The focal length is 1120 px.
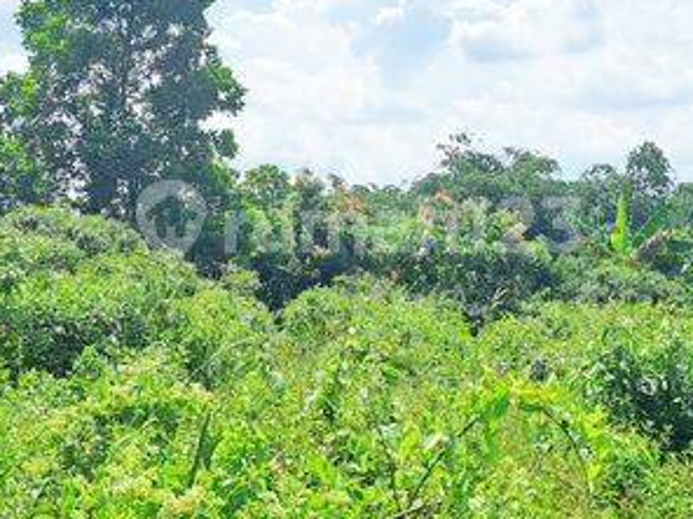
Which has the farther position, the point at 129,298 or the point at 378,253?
the point at 378,253

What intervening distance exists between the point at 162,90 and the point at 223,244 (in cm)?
479

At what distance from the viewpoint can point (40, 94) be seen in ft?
73.1

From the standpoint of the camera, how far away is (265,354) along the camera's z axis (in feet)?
30.8

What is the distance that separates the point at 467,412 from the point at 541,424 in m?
0.24

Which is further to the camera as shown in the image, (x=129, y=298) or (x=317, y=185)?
(x=317, y=185)

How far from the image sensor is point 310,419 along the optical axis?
4.87 metres

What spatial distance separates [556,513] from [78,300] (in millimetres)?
6073

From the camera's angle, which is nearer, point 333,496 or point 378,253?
point 333,496

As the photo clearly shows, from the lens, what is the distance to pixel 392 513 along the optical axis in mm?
2776

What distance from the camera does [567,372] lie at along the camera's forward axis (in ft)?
27.4

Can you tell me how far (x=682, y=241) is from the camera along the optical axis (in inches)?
881

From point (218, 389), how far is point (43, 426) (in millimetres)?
2733

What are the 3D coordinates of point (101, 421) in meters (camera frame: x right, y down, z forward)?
(-1.08, 0.71, 4.95)

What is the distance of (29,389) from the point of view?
286 inches

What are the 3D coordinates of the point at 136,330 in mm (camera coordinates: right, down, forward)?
(-1792, 608, 9598)

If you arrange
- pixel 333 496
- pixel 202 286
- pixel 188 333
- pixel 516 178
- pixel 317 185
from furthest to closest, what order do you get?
1. pixel 516 178
2. pixel 317 185
3. pixel 202 286
4. pixel 188 333
5. pixel 333 496

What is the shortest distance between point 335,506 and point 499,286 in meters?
15.3

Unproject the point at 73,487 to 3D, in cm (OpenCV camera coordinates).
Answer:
(-73, 61, 303)

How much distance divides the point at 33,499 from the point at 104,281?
716cm

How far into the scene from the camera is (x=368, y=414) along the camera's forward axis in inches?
203

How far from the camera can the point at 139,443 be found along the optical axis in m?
4.27

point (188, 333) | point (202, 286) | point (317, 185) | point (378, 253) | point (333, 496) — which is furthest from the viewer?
point (317, 185)
